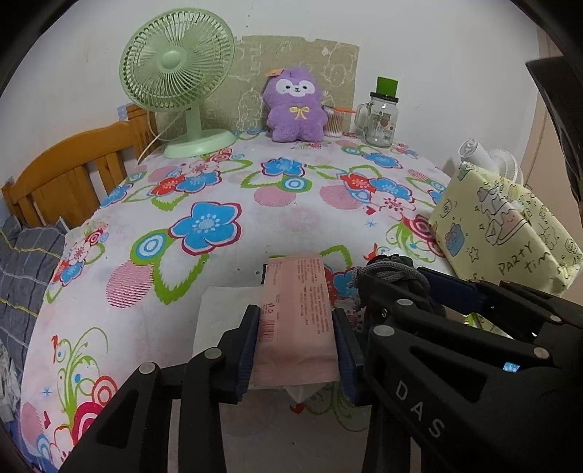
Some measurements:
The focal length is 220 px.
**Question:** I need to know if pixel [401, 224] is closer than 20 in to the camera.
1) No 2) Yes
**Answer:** 2

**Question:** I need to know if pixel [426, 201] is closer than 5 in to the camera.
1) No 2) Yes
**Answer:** 1

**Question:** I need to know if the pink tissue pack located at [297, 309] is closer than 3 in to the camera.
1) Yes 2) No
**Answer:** 2

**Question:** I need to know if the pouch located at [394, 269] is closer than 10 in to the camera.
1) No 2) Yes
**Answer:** 2

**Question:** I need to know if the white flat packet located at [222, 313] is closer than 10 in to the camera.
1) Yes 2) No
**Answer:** 1

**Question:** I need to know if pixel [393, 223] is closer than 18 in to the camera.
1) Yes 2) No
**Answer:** 1

